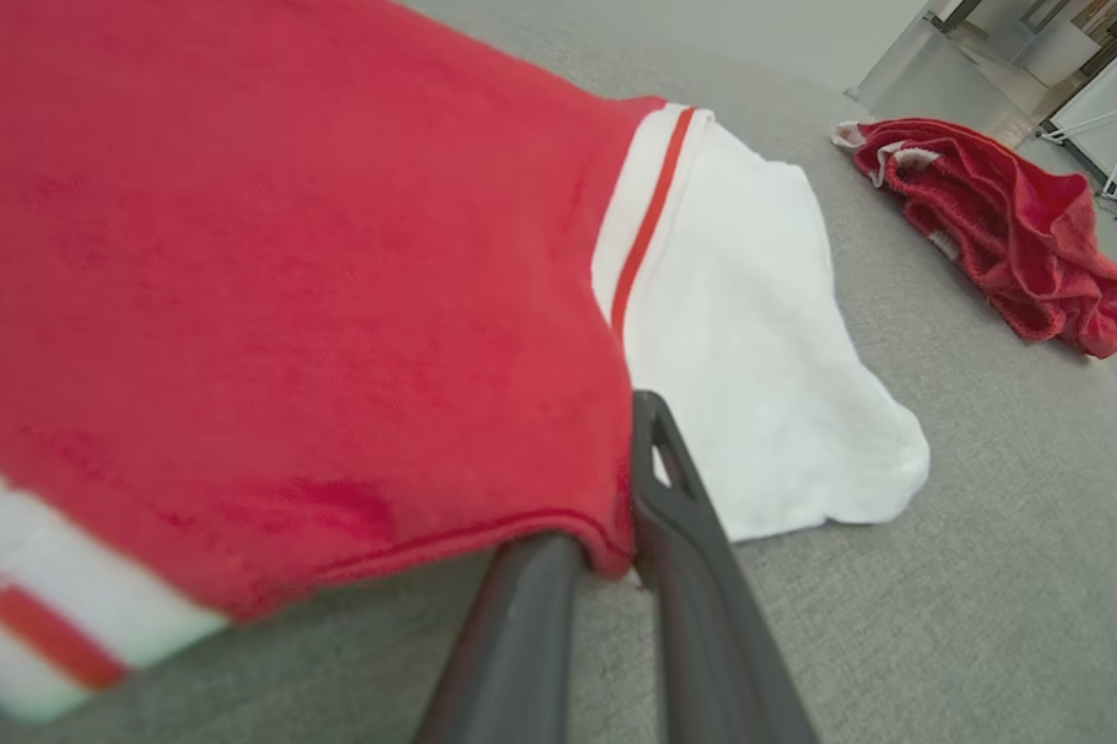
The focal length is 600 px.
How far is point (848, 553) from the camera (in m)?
0.159
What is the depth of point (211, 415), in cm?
8.5
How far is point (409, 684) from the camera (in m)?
0.093
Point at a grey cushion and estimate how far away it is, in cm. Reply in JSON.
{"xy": [1019, 632], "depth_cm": 18.1}
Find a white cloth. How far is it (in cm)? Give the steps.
Position in the image: (800, 432)
Edges: (648, 122), (828, 519)
Apparent size = √((828 - 648)² + (519 - 122)²) = 436 px
Actual size ≈ 11.4 cm
Depth = focal length · actual size / apparent size = 600 · 11.4 / 436 = 15.7 cm
